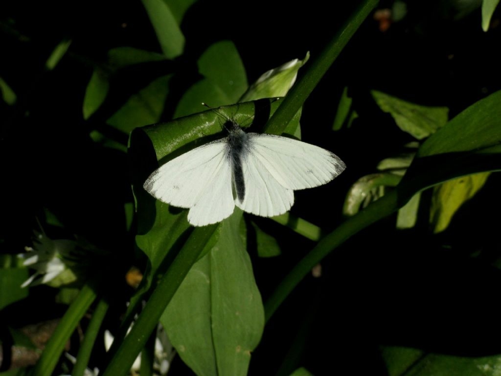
- Tell me if the green leaf at (412, 115) is nearer to the camera than 5 inches.
a. Yes
b. No
- b
- Need to know the nearer one: the green plant stem at (330, 246) or the spot at pixel (452, 74).
a. the spot at pixel (452, 74)
b. the green plant stem at (330, 246)
- b
- Estimate the camera's range to the spot at pixel (291, 43).
a. 4 inches
b. 8 inches
c. 15 inches
d. 29 inches
- b
- Please verify whether the lens is less than 3 inches from the spot at pixel (154, 249).
a. No
b. Yes
- a
- What's the camera depth reading for the spot at pixel (27, 12)?
a. 8 inches
b. 12 inches
- a
